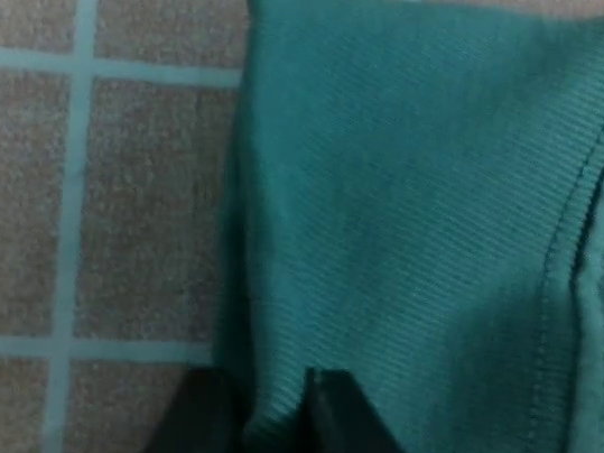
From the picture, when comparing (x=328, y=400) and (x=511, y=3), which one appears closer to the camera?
(x=328, y=400)

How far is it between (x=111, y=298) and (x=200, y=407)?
0.033 m

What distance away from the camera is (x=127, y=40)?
141 mm

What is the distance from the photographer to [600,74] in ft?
0.451

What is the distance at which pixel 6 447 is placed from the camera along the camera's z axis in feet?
0.409

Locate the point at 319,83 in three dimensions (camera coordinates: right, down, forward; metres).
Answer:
(0.002, -0.019, 0.132)

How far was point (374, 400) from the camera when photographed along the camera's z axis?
12.4cm

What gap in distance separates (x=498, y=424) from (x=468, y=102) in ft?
0.136

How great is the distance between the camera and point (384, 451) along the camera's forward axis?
9.6 centimetres

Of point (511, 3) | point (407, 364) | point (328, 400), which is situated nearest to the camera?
point (328, 400)

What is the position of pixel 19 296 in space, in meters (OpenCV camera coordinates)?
(-0.037, 0.009, 0.129)

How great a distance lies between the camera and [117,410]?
0.128 m

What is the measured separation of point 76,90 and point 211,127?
0.76 inches

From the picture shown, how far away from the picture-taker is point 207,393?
107 millimetres

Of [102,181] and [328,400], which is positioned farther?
[102,181]

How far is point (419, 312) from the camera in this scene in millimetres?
128

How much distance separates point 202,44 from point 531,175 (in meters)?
0.049
